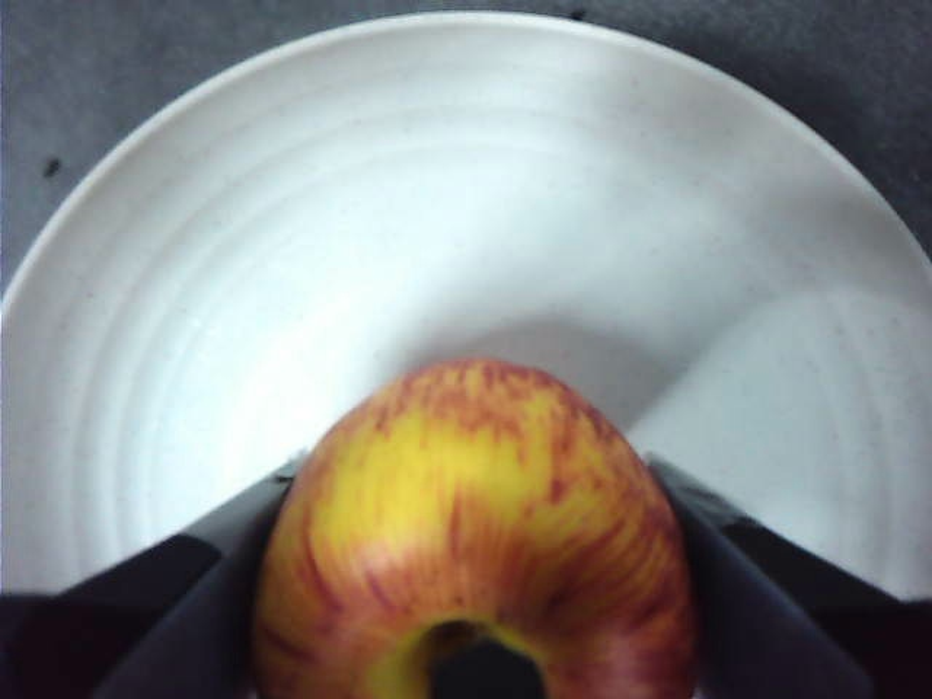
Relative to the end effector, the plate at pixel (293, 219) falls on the left.
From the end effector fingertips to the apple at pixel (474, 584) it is 5.6 centimeters.
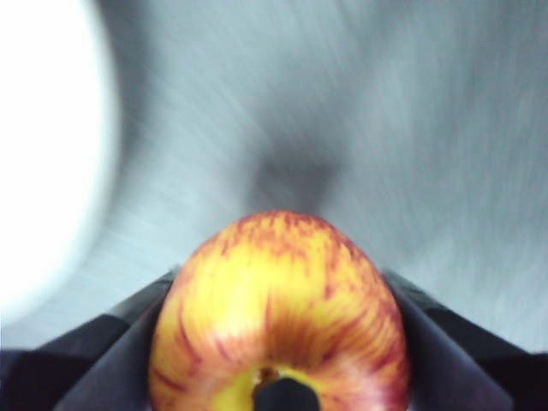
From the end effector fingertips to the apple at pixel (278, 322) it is 5.3 centimeters.
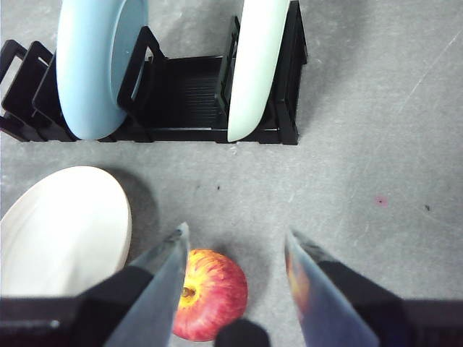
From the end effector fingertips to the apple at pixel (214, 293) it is 12.8 centimeters.
